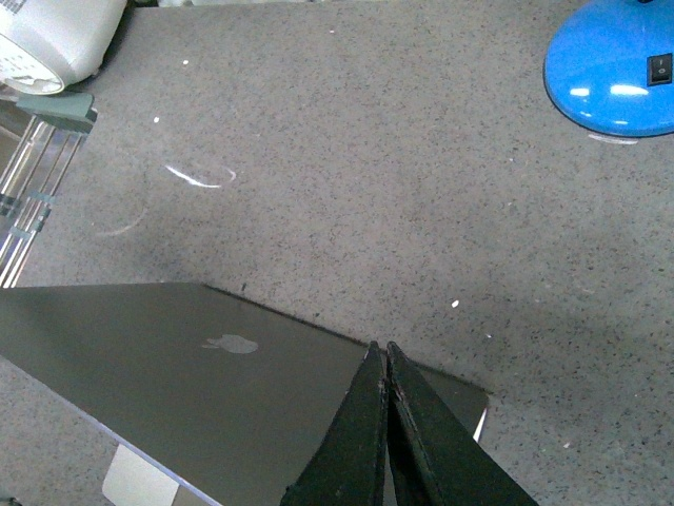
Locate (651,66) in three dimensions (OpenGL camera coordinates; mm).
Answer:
(223, 136, -295)

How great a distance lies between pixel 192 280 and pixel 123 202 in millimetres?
164

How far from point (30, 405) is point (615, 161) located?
0.63 meters

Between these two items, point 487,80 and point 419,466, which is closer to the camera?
point 419,466

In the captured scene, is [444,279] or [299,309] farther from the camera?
[299,309]

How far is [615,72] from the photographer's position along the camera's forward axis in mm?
309

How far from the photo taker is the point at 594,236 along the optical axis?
0.30 metres

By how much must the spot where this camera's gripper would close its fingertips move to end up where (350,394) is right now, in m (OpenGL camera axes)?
(-0.005, -0.003, 0.022)

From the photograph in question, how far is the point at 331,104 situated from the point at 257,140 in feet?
0.29

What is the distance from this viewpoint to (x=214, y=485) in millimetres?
138

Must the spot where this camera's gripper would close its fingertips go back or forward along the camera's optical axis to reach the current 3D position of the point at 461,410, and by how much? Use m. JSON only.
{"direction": "forward", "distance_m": 0.166}

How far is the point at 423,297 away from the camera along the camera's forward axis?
338 mm

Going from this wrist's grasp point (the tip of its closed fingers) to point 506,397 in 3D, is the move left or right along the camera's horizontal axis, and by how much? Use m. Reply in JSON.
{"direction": "right", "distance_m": 0.111}

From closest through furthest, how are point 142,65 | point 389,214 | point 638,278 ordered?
1. point 638,278
2. point 389,214
3. point 142,65

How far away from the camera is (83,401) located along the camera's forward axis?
0.17 metres

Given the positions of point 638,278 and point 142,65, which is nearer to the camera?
point 638,278

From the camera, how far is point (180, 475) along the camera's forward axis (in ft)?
0.46

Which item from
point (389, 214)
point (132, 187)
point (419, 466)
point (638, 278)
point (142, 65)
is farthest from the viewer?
point (142, 65)

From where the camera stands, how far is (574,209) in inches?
12.39

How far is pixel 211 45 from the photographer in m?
0.54

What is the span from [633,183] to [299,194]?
0.28 m

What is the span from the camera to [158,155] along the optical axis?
0.51m

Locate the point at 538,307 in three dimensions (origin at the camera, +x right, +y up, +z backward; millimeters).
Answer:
(146, -36, -304)

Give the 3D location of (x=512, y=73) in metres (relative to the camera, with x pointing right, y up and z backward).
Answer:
(0.155, 0.164, -0.368)

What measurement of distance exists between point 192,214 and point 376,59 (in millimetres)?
257

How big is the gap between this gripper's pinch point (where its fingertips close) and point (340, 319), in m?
0.26

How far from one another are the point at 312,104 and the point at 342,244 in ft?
0.55
